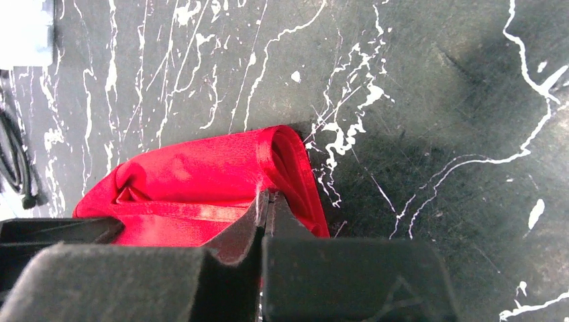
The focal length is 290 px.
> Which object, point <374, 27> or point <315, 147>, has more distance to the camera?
point <315, 147>
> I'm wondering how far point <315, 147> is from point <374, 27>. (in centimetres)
5.5
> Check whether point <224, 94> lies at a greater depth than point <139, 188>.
no
